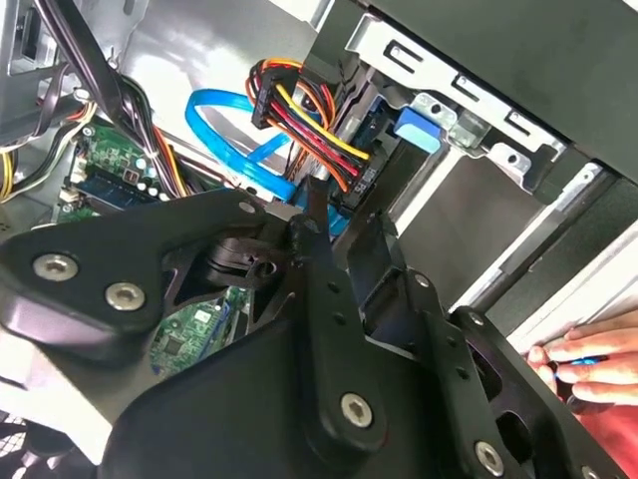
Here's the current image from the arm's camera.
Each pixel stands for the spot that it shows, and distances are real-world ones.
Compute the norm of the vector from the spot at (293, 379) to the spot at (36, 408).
4.7 cm

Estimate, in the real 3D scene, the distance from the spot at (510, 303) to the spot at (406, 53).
10.7 cm

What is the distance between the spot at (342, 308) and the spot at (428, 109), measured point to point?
8.6 cm

